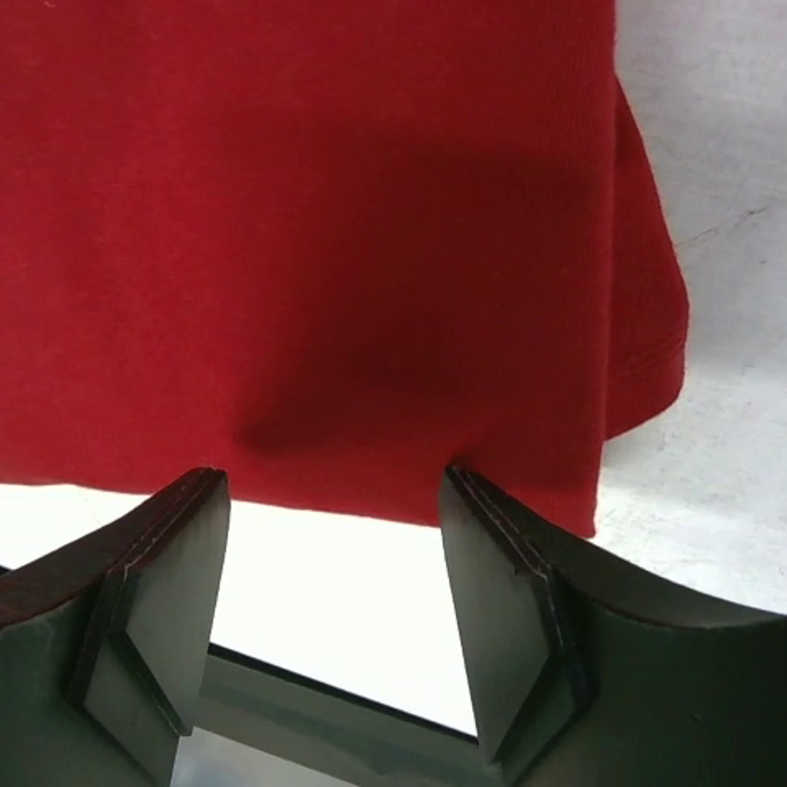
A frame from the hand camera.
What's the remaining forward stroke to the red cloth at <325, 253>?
2.7cm.

